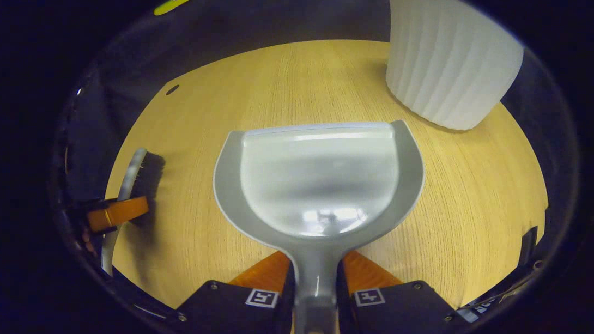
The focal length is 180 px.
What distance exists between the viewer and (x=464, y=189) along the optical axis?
12.7cm

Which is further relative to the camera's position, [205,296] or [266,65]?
[266,65]

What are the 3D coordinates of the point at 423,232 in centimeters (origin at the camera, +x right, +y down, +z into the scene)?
(11.1, 6.3, 11.9)

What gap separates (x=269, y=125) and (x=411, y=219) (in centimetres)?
18.6

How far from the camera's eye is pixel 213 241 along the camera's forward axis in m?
0.147

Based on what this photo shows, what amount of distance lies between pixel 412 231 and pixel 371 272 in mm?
68

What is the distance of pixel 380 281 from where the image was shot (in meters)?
0.071

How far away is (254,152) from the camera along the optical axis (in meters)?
0.184

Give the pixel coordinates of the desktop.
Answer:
(479, 190)

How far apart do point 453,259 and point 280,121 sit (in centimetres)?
25.2

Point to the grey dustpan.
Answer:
(318, 182)

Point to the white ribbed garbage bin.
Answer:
(449, 65)

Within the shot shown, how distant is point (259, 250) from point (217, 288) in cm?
7.6

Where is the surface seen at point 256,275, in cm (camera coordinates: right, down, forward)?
(-2.6, 7.3, 8.8)

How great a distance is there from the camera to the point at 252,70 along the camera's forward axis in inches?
11.37

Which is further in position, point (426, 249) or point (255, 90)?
point (255, 90)

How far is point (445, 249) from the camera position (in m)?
0.105

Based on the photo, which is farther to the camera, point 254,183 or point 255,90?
point 255,90

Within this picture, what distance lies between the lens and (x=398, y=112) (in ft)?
0.615

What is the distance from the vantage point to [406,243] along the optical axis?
0.389 feet
